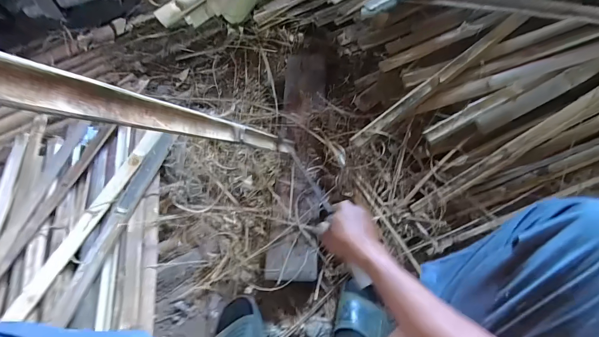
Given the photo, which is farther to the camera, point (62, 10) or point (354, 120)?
point (62, 10)

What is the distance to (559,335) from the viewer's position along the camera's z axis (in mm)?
348

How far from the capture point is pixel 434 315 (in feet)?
1.185

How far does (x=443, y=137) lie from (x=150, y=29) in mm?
1085

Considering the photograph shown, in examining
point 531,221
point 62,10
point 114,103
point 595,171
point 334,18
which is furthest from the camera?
point 62,10

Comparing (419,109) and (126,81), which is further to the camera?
(126,81)

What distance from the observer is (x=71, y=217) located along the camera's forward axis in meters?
0.834

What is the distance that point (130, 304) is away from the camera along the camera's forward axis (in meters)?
0.703

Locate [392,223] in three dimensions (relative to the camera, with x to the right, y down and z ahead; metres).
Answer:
(0.204, 0.120, 0.684)

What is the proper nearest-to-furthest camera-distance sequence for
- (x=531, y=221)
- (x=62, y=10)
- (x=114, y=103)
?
(x=114, y=103) → (x=531, y=221) → (x=62, y=10)

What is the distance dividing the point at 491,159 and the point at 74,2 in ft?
4.772

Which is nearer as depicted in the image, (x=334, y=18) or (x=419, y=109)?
(x=419, y=109)

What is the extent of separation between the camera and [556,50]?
726mm

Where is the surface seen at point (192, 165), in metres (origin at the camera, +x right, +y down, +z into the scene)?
(-0.297, -0.007, 0.866)

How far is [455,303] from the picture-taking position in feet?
1.414

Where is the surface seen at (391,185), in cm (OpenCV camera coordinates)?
(21.5, 4.0, 73.0)

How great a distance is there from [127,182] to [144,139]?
141mm

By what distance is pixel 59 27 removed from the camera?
1152 millimetres

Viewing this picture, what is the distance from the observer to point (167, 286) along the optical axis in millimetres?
773

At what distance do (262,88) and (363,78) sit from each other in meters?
0.315

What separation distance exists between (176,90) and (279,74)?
0.346 meters

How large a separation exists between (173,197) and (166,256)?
157mm

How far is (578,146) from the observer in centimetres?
70.1
